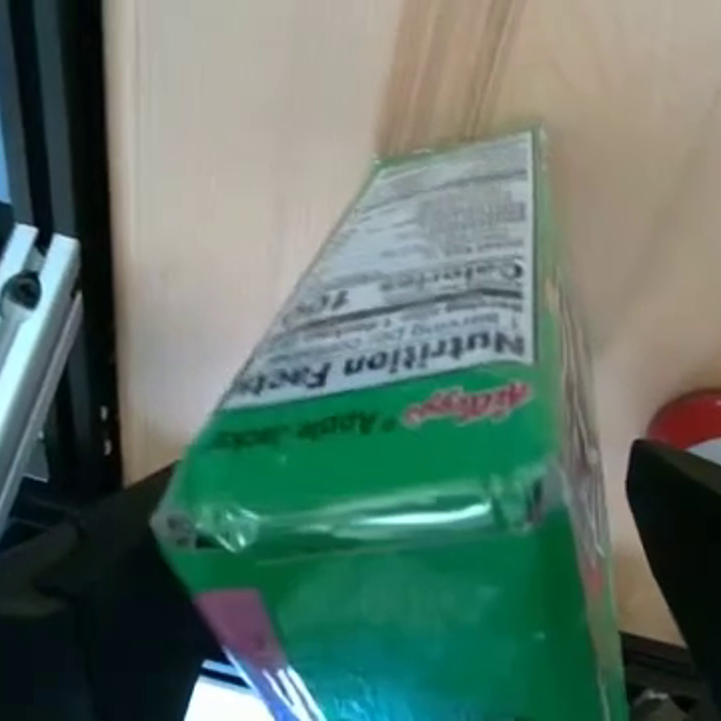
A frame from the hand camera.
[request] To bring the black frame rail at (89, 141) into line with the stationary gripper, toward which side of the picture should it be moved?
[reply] Right.
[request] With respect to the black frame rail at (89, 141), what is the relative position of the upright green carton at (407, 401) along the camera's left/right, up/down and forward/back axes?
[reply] Right 8.2 cm, down 6.3 cm, back 11.0 cm.
